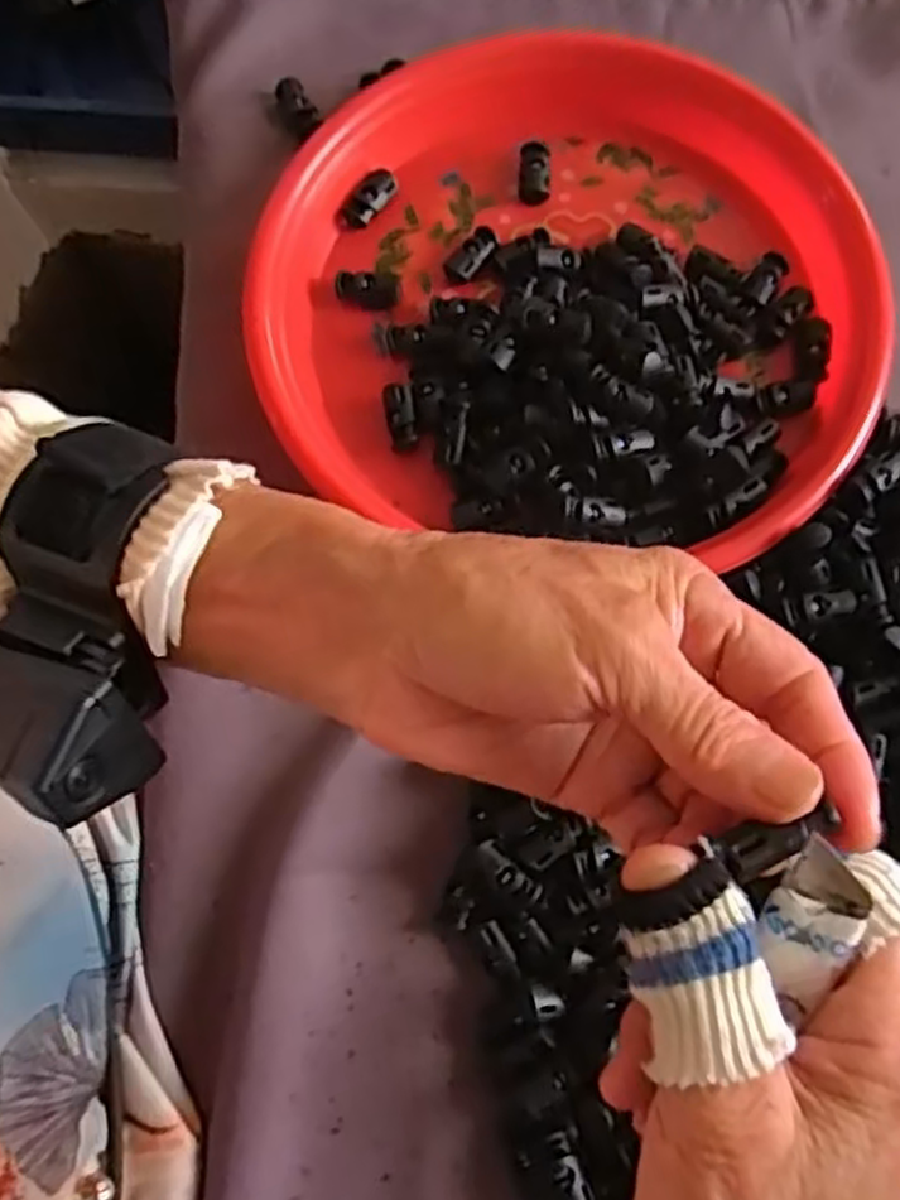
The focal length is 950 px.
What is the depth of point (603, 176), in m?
0.38
